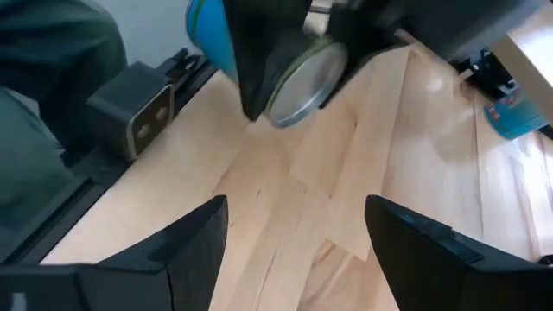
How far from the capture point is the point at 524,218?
35.7cm

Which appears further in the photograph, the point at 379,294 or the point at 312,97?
the point at 379,294

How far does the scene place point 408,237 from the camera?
79mm

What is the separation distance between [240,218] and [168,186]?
56 millimetres

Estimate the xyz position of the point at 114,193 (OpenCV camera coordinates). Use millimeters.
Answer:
(-102, 23, 179)

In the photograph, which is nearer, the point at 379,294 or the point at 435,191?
the point at 379,294

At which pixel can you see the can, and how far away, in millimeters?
(298,79), 173 millimeters

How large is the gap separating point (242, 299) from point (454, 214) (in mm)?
252

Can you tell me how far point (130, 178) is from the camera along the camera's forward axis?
7.40 inches

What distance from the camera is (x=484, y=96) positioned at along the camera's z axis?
18.71 inches

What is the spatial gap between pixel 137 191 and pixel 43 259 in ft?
0.194

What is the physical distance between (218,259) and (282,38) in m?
0.106

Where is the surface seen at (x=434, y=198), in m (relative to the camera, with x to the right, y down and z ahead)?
(0.175, 0.044, 0.304)

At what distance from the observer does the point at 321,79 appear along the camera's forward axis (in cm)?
19.6

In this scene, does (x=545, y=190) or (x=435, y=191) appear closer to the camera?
(x=435, y=191)

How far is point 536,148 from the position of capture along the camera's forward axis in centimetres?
46.7

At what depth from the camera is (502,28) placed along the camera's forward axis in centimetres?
11.6

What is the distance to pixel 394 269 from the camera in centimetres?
8.7
